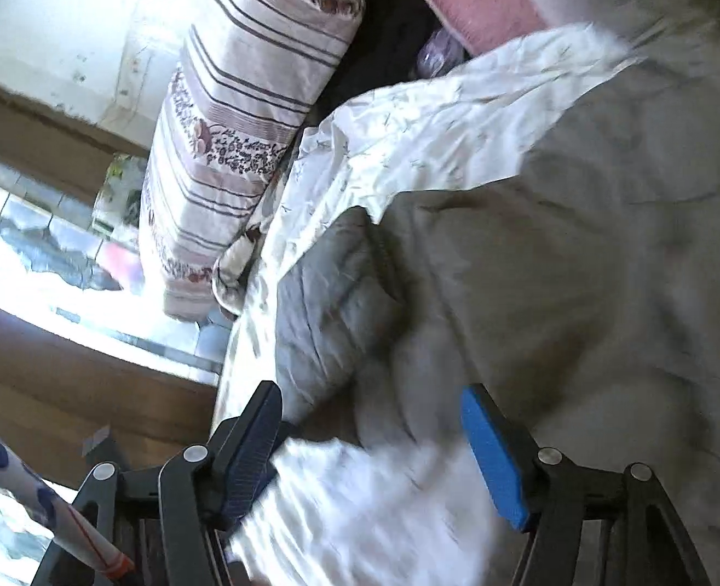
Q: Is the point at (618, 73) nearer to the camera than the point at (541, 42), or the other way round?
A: It's the point at (618, 73).
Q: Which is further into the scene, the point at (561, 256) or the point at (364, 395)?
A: That's the point at (364, 395).
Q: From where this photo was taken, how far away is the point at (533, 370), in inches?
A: Close to 5.9 inches.
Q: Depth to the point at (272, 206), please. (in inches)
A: 19.9 inches.
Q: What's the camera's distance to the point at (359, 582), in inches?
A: Around 7.6 inches.
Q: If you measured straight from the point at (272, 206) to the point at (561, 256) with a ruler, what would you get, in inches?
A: My estimate is 17.3 inches.
